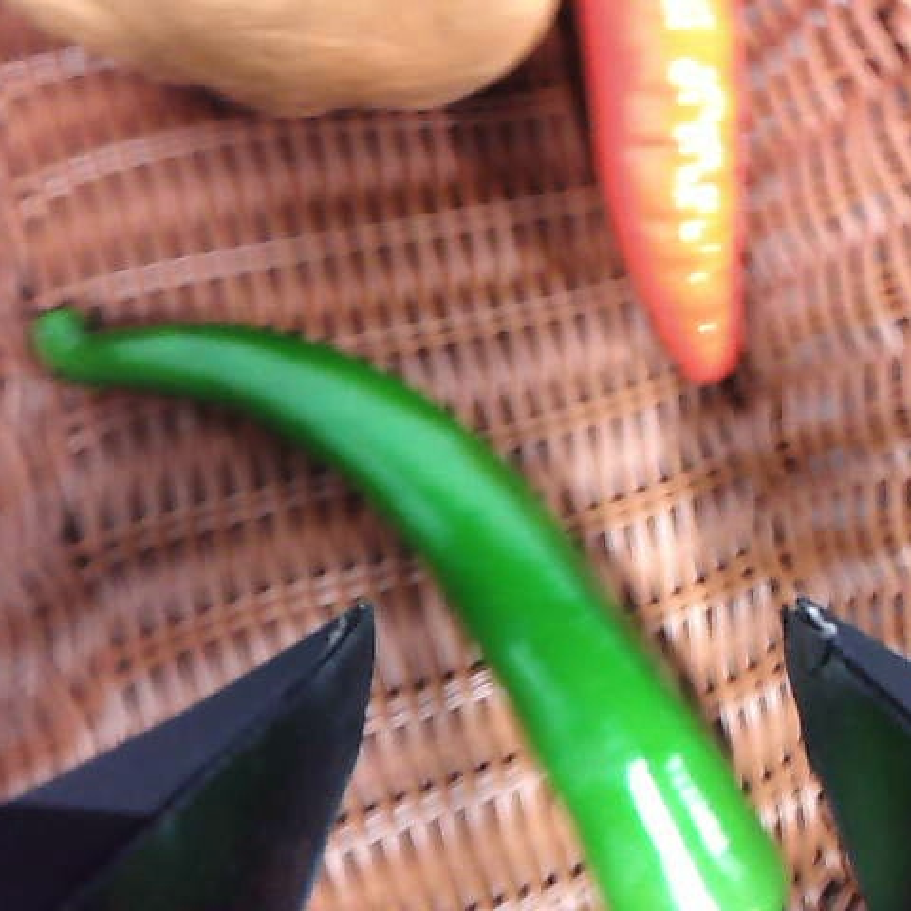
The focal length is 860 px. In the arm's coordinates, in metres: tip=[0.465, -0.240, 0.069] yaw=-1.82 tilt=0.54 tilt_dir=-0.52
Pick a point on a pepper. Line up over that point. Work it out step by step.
Pepper: pixel (515, 572)
Where the gripper would land: (573, 628)
Gap right in the image: about -0.010 m
Gap up in the image: about 0.010 m
Image right, in the arm's axes = (cos(yaw), sin(yaw)) = (cos(-1.82), sin(-1.82)) = (-0.247, -0.969)
Image up, in the arm's axes = (-sin(yaw), cos(yaw)) = (0.969, -0.247)
Move = gap right * image right + gap up * image up = -0.010 * (-0.247, -0.969) + 0.010 * (0.969, -0.247) = (0.012, 0.007) m
Target = tip + move = (0.465, -0.240) + (0.012, 0.007) = (0.477, -0.233) m
Length of the move = sqrt(0.012^2 + 0.007^2) = 0.014 m
Lined up already (within 0.02 m)? 0.014 < 0.02, so yes
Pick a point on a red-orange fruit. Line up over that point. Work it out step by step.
Red-orange fruit: pixel (674, 171)
Where the gripper would land: (573, 628)
Gap right in the image: about 0.019 m
Gap up in the image: about 0.081 m
Image right, in the arm's axes = (cos(yaw), sin(yaw)) = (cos(-1.82), sin(-1.82)) = (-0.247, -0.969)
Image up, in the arm's axes = (-sin(yaw), cos(yaw)) = (0.969, -0.247)
Move = gap right * image right + gap up * image up = 0.019 * (-0.247, -0.969) + 0.081 * (0.969, -0.247) = (0.074, -0.038) m
Target = tip + move = (0.465, -0.240) + (0.074, -0.038) = (0.539, -0.278) m
Length of the move = sqrt(0.074^2 + (-0.038)^2) = 0.083 m
Lined up already (within 0.02 m)? 0.083 >= 0.02, so no
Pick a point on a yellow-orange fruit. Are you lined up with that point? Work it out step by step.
Yellow-orange fruit: pixel (304, 48)
Where the gripper would land: (573, 628)
Gap right in the image: about -0.044 m
Gap up in the image: about 0.093 m
Image right, in the arm's axes = (cos(yaw), sin(yaw)) = (cos(-1.82), sin(-1.82)) = (-0.247, -0.969)
Image up, in the arm's axes = (-sin(yaw), cos(yaw)) = (0.969, -0.247)
Move = gap right * image right + gap up * image up = -0.044 * (-0.247, -0.969) + 0.093 * (0.969, -0.247) = (0.101, 0.020) m
Target = tip + move = (0.465, -0.240) + (0.101, 0.020) = (0.566, -0.220) m
Length of the move = sqrt(0.101^2 + 0.020^2) = 0.103 m
Lined up (within 0.02 m)? 0.103 >= 0.02, so no
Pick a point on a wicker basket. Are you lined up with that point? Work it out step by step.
Wicker basket: pixel (856, 435)
Where the gripper would land: (573, 628)
Gap right in the image: about 0.056 m
Gap up in the image: about 0.035 m
Image right, in the arm's axes = (cos(yaw), sin(yaw)) = (cos(-1.82), sin(-1.82)) = (-0.247, -0.969)
Image up, in the arm's axes = (-sin(yaw), cos(yaw)) = (0.969, -0.247)
Move = gap right * image right + gap up * image up = 0.056 * (-0.247, -0.969) + 0.035 * (0.969, -0.247) = (0.020, -0.063) m
Target = tip + move = (0.465, -0.240) + (0.020, -0.063) = (0.485, -0.303) m
Length of the move = sqrt(0.020^2 + (-0.063)^2) = 0.066 m
Lined up (within 0.02 m)? 0.066 >= 0.02, so no
